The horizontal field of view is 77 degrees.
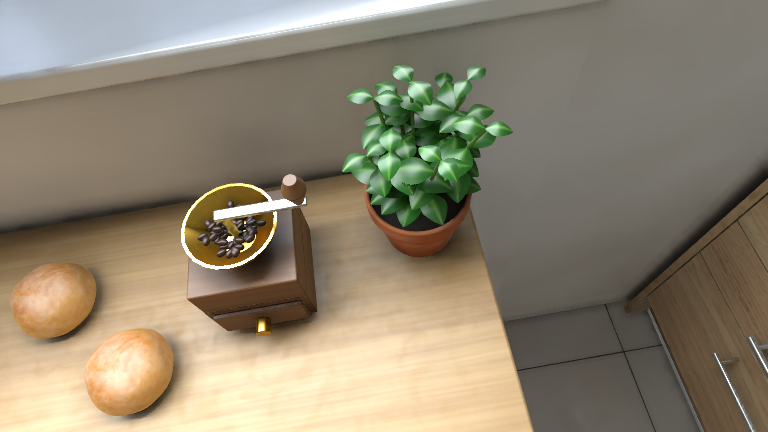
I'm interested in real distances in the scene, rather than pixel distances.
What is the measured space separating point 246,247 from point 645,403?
4.155 ft

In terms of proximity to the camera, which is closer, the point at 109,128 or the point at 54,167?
the point at 109,128

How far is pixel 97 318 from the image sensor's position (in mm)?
576

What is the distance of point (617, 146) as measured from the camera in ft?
2.313

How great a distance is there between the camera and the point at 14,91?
1.426 ft

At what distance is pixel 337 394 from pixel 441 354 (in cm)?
11.9

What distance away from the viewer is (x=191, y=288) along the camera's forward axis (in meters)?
0.476

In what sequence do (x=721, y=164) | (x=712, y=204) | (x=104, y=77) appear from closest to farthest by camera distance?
(x=104, y=77) → (x=721, y=164) → (x=712, y=204)

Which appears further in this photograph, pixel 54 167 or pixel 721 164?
pixel 721 164

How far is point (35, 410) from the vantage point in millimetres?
529

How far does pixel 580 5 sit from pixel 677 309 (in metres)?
0.956

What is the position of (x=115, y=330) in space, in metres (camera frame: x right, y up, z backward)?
(-0.314, -0.134, -0.567)

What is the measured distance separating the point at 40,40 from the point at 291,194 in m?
0.274

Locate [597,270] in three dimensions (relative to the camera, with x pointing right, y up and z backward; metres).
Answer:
(0.516, -0.132, -1.169)

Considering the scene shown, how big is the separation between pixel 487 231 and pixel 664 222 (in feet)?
1.273

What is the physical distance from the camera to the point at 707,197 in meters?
0.905

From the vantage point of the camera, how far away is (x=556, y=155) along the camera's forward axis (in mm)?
701

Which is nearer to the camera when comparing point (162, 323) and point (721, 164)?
point (162, 323)

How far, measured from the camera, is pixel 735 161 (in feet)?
2.625

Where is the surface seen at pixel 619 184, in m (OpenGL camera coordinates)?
(0.393, 0.053, -0.807)

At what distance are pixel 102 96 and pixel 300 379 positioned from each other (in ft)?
1.159

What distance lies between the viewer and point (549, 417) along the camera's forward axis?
130.5 cm

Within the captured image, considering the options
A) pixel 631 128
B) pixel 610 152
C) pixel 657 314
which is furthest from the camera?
pixel 657 314
